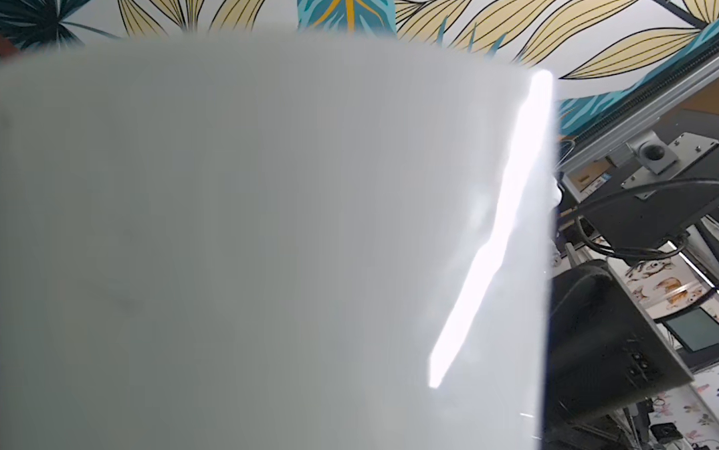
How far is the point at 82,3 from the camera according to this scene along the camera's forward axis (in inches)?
24.99

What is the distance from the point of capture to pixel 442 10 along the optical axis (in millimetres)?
720

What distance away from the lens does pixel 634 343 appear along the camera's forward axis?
21.9 centimetres

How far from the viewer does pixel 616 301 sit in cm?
22.6

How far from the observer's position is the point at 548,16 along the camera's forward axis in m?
0.75

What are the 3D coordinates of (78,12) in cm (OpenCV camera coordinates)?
(-44.0, -31.4, 63.9)

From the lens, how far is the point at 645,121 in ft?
2.75

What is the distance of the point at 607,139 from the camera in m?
0.85

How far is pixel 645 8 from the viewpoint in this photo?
764 mm

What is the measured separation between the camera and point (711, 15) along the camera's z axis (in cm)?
78.4
